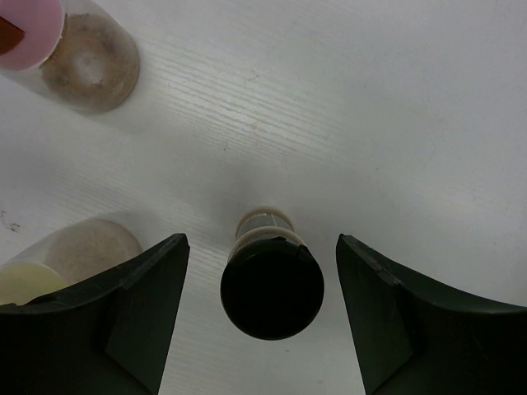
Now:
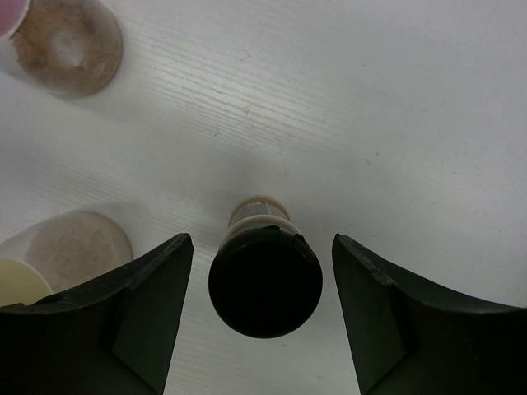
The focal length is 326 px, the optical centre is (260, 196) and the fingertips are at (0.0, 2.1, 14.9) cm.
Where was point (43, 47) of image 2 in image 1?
[65, 66]
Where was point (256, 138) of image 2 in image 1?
[262, 153]
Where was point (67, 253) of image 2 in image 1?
[83, 259]
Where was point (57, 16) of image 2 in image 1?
[79, 38]
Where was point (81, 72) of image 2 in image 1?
[101, 89]
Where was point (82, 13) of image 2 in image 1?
[103, 36]
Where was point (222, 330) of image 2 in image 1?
[228, 335]
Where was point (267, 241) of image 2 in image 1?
[274, 251]
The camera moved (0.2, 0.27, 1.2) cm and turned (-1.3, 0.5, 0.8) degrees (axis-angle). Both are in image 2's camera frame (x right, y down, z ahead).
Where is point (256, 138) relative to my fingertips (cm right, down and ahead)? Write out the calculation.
In image 1: (262, 153)
Lens distortion: small
Without the rotation = (262, 153) rotated by (1.3, -0.5, -0.8) degrees = (259, 145)
Shift in y = 145 - 138 = 7 px, too small to triangulate
Depth ≈ 20.7 cm
Right of the camera = (x - centre x) × depth / focal length = (256 - 260) × 20.7 / 326 = -0.3 cm
Down from the camera = (y - centre y) × depth / focal length = (138 - 196) × 20.7 / 326 = -3.7 cm
From the fingertips = (right, down, depth) - fingertips = (-0.3, -3.7, 20.7) - (0.0, 2.1, 14.9) = (-0.3, -5.8, 5.8) cm
Between the fingers? no
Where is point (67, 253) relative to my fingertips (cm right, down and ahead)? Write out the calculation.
In image 1: (83, 259)
Lens distortion: small, but the parallax is too slight for a reliable depth
Depth ≈ 16.0 cm
Right of the camera ≈ -9.6 cm
Down from the camera ≈ 2.9 cm
From the fingertips = (right, down, depth) - fingertips = (-9.6, 2.9, 16.0) - (0.0, 2.1, 14.9) = (-9.6, 0.8, 1.1) cm
Between the fingers? no
